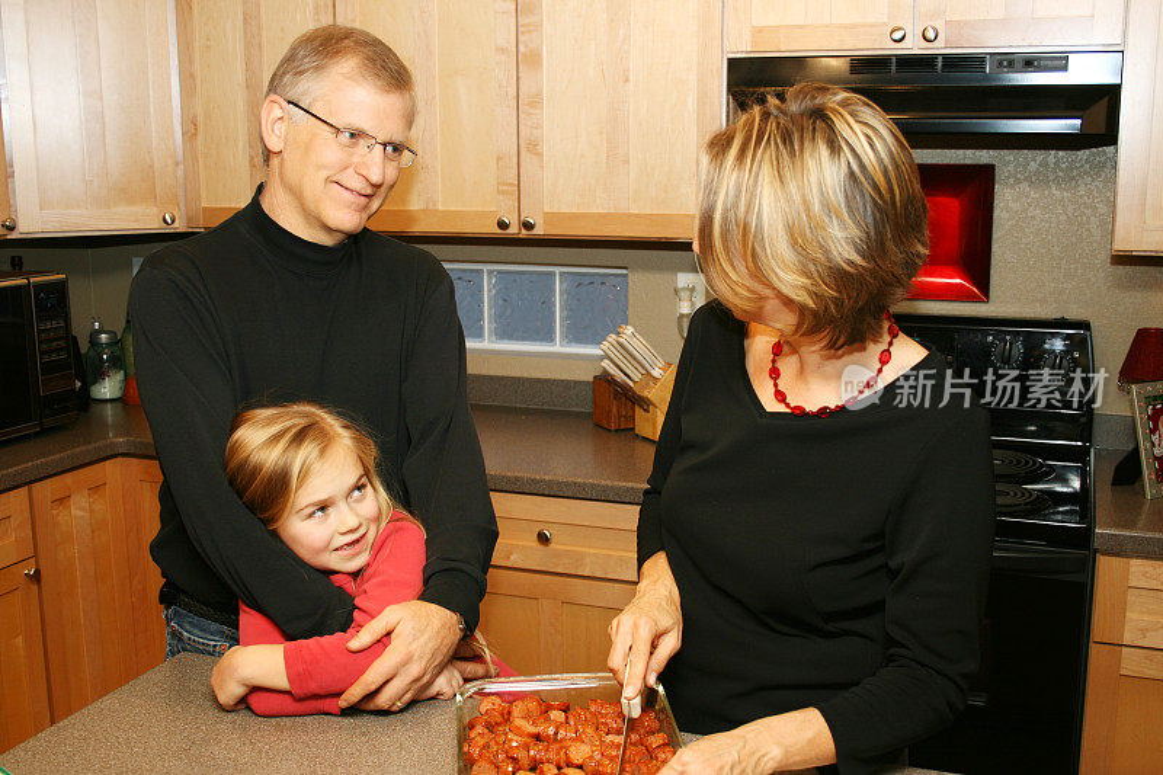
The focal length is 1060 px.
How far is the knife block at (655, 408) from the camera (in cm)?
268.9
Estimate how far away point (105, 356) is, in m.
3.19
